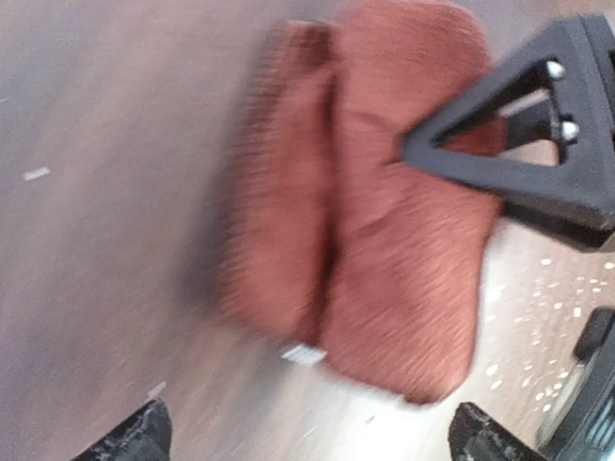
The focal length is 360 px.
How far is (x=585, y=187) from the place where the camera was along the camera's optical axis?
8.1 centimetres

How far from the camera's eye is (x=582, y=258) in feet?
0.596

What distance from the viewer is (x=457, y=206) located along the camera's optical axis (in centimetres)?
11.3

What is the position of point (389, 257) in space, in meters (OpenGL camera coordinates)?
(0.027, -0.009, -0.116)

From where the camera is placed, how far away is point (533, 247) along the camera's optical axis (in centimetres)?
17.5

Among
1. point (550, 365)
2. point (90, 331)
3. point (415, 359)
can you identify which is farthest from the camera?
point (550, 365)

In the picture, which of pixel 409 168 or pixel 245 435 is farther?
pixel 245 435

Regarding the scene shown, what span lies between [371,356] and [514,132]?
11.2 centimetres

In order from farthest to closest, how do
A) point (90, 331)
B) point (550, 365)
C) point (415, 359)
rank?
point (550, 365) > point (90, 331) > point (415, 359)

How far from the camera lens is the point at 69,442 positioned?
0.129 meters

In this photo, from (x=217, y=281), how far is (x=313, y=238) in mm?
47

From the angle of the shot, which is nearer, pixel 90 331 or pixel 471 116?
pixel 471 116

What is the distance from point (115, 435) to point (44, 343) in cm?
10.1

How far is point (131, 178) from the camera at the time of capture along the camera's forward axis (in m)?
0.145

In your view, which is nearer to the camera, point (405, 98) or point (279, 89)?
point (405, 98)

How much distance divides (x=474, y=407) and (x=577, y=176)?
0.234 ft

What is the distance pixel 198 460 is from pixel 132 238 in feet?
0.351

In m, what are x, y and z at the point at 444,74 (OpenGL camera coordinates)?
(0.050, 0.058, -0.118)

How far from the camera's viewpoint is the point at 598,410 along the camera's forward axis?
0.071 m

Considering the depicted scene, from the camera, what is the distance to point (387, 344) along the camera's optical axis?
0.369ft

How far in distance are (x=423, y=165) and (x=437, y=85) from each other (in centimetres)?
3.2

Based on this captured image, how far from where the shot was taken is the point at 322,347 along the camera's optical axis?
0.412 feet

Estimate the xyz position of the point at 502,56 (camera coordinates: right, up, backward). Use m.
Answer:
(0.120, 0.109, -0.183)
